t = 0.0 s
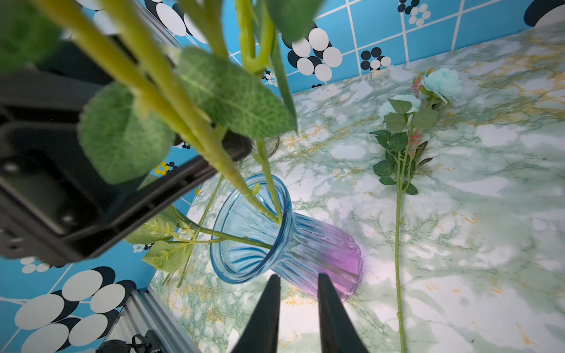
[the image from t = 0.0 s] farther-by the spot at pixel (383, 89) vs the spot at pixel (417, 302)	9 inches
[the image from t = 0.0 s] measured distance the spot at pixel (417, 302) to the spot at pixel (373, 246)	3 inches
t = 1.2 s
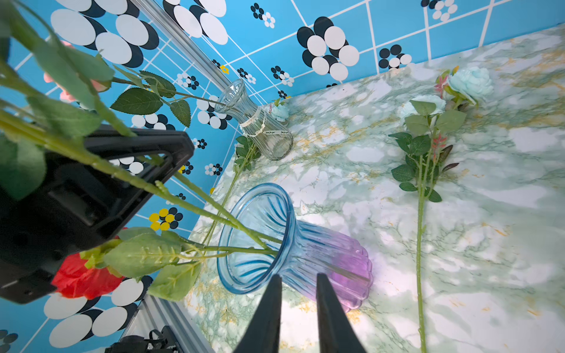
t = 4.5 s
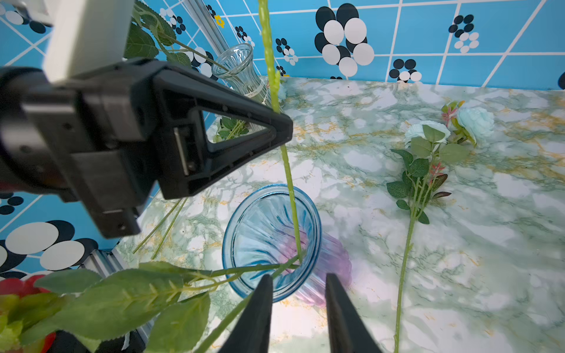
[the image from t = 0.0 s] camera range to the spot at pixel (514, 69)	14 inches
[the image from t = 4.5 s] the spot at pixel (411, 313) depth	11 inches
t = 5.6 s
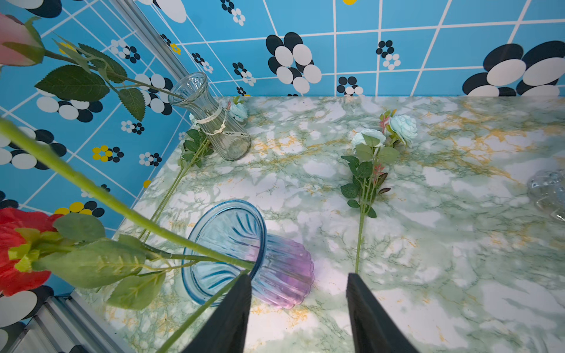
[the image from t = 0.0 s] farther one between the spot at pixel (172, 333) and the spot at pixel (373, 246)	The spot at pixel (172, 333)
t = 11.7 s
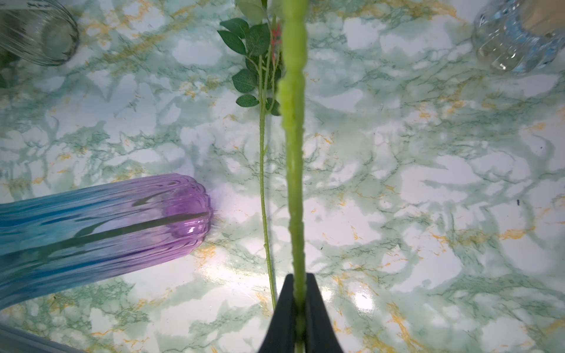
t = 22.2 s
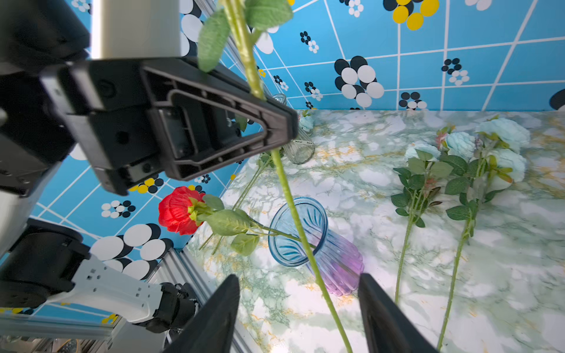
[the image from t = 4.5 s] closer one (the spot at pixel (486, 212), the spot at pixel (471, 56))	The spot at pixel (486, 212)
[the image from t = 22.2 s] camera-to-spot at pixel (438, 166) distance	16 inches
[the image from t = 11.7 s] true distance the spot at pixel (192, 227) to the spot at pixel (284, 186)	5 inches
